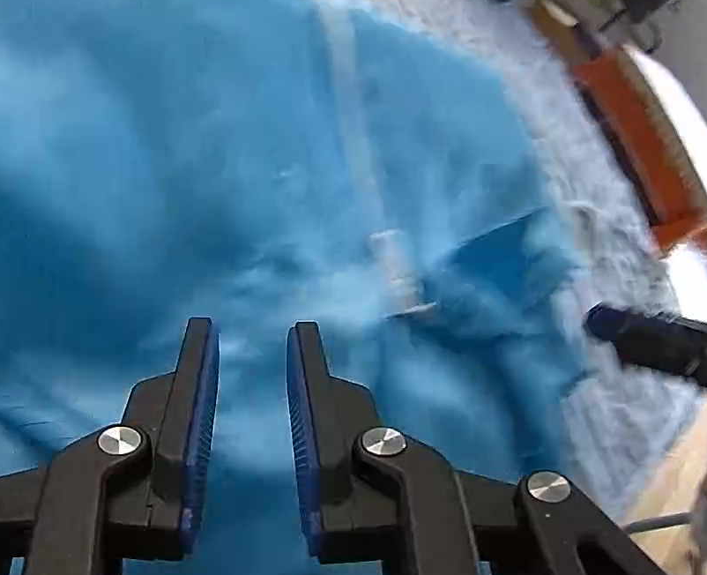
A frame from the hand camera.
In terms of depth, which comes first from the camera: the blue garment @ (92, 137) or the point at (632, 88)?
the blue garment @ (92, 137)
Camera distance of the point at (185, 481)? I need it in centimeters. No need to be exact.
7 centimeters
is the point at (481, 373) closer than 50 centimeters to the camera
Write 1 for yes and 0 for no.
1
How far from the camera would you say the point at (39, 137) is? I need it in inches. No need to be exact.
5 inches
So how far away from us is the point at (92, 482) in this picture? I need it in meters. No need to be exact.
0.07 meters
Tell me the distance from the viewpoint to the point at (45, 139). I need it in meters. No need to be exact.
0.14 meters
